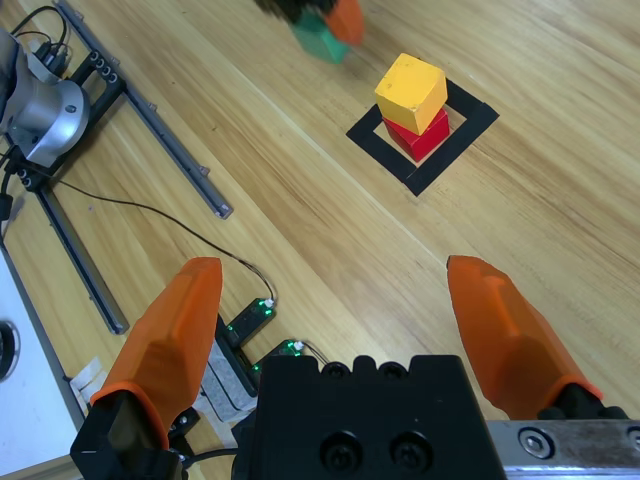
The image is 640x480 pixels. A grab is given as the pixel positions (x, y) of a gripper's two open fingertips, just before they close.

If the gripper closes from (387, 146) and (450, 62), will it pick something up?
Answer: Yes

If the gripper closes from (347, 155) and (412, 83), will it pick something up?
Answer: No

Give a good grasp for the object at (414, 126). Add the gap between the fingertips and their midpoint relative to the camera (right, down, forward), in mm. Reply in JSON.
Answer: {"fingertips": [[369, 89], [458, 123]], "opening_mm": 85, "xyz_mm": [77, -120, 327]}

